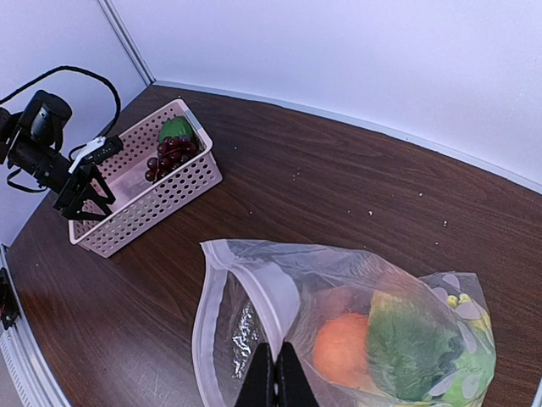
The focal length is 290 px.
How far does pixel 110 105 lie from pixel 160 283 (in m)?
0.665

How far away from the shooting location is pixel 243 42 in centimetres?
52.7

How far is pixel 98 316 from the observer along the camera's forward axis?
0.398 m

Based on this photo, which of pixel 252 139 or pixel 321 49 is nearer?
pixel 321 49

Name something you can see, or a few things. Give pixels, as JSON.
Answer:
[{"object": "clear zip-top bag", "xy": [356, 326]}, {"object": "zipper", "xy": [268, 307]}]

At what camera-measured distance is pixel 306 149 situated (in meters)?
0.496

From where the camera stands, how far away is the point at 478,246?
1.079ft

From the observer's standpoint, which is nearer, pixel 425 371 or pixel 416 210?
pixel 425 371

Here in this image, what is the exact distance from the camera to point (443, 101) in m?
0.384

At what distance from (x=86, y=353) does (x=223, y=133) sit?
0.492 m

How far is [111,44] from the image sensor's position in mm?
695

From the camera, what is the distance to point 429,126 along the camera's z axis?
0.438m

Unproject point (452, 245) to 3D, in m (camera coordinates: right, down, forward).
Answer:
(0.244, 0.060, 0.341)

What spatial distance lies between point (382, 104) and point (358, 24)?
0.152m

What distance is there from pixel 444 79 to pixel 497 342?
37.4 centimetres

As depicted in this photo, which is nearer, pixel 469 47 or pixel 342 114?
pixel 469 47

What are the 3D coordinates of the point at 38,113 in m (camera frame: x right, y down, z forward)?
(-0.334, -0.125, 0.296)

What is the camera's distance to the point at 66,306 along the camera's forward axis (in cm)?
42.3
